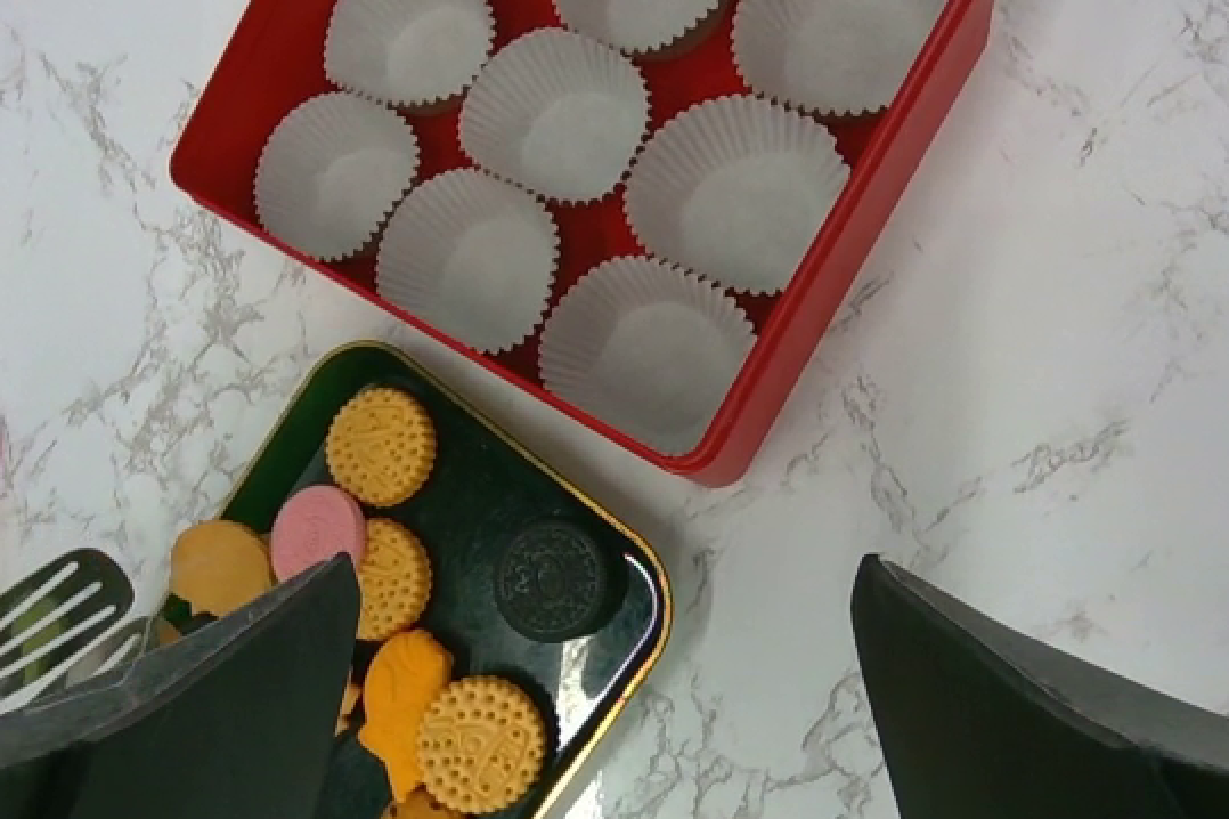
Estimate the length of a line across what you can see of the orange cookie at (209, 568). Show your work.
Physical size ≈ 4.0 cm
Endpoints: (172, 568), (270, 568)
Apparent size = 270 - 172 = 98 px
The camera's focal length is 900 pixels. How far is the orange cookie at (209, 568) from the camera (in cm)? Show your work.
Distance = focal length * physical size / apparent size = 900 * 4.0 / 98 = 36.7 cm
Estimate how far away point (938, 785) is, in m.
0.11
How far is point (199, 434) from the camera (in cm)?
40.5
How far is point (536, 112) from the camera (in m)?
0.34
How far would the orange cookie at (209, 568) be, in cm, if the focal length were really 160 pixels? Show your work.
Distance = focal length * physical size / apparent size = 160 * 4.0 / 98 = 6.5 cm
